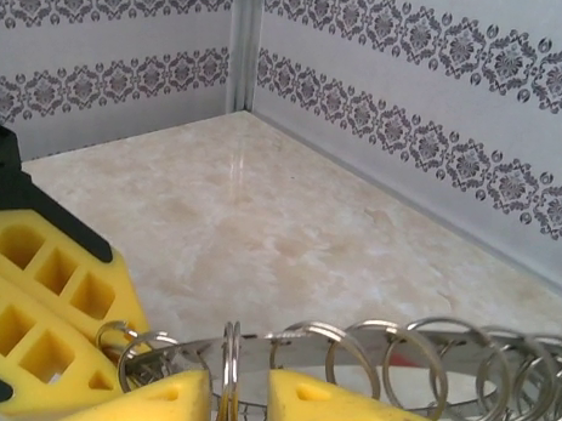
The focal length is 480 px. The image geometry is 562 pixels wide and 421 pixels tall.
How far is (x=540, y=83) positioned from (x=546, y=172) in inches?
3.97

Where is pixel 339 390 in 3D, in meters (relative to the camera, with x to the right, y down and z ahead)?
(0.010, 0.030, 0.081)

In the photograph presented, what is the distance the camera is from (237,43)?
0.863 metres

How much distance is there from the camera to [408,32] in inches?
25.42

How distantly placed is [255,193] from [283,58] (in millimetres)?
302

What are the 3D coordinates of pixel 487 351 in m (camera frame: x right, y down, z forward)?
(0.048, 0.033, 0.115)

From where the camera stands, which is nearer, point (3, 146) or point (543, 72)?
point (3, 146)

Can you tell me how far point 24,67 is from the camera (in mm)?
646

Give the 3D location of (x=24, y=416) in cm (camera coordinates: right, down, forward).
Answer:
(-5.9, 4.8, 10.5)

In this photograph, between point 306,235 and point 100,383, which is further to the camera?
point 306,235

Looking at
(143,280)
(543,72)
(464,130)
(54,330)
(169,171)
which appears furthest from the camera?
(169,171)

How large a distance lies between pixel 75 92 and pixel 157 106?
0.150m

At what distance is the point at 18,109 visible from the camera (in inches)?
26.30

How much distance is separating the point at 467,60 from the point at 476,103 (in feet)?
0.176

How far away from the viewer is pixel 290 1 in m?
0.782

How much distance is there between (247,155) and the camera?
29.14 inches

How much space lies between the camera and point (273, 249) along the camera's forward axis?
0.555m

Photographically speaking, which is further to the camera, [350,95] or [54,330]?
[350,95]

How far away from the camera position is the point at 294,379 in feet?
0.276

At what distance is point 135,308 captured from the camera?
0.133 metres

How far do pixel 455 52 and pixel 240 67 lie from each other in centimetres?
41.1

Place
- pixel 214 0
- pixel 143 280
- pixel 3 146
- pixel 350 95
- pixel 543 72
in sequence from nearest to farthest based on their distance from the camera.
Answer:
pixel 3 146 → pixel 143 280 → pixel 543 72 → pixel 350 95 → pixel 214 0

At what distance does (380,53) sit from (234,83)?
315 mm
